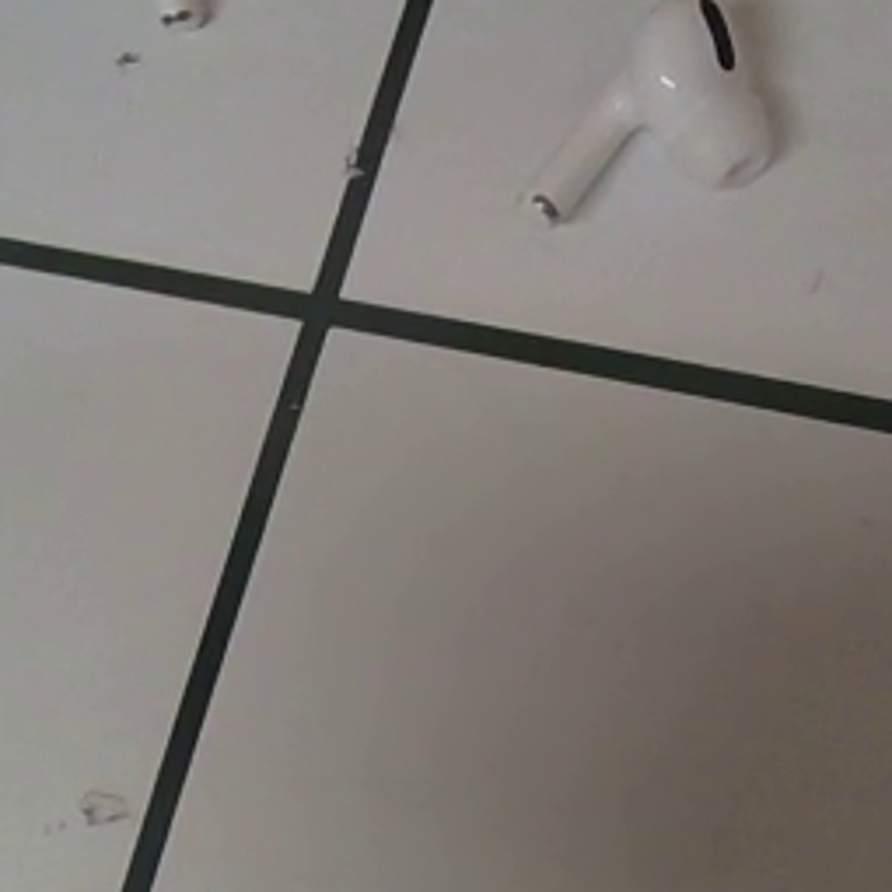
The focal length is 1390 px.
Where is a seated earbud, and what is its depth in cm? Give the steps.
Pixel: (683, 92)
Opposite edges: (603, 94), (731, 184)
Span in the image = sqrt((731 - 603)^2 + (184 - 94)^2) = 156 px
Physical span: about 2.0 cm
Distance = focal length * physical span / span in the image = 1390 * 2.0 / 156 = 17.8 cm
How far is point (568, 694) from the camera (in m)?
0.164
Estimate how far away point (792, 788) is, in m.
0.156
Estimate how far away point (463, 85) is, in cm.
18.3
